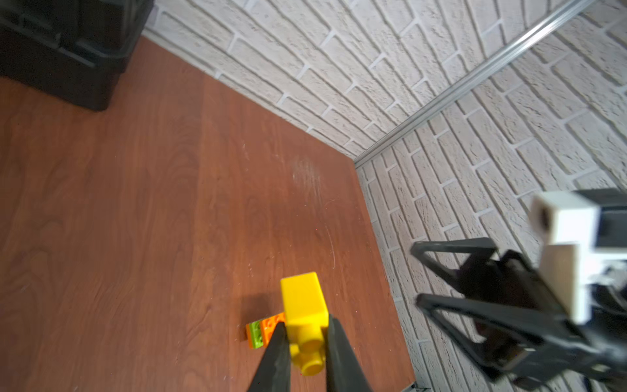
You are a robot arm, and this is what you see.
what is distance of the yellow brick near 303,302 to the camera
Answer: About 77 mm from the camera.
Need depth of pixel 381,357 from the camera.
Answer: Around 532 mm.
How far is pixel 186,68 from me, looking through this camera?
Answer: 500 mm or so.
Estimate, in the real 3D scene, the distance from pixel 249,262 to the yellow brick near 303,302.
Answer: My estimate is 345 mm.
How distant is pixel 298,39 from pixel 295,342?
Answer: Straight line: 612 mm.
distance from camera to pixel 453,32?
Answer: Depth: 566 mm.
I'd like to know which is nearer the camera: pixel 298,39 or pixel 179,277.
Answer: pixel 179,277
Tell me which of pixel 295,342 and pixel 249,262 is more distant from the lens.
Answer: Pixel 249,262, it's more distant.
